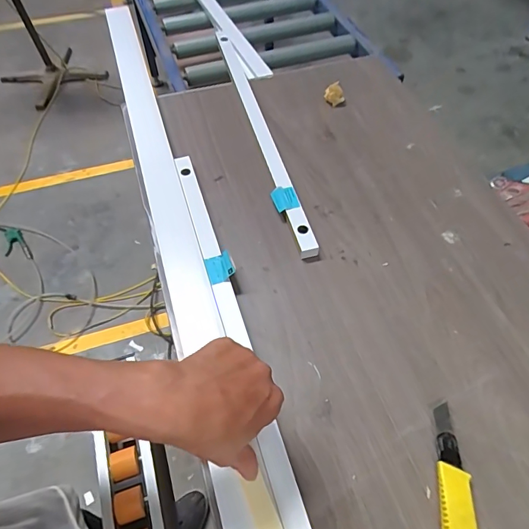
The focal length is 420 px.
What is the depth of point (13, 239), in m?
1.68
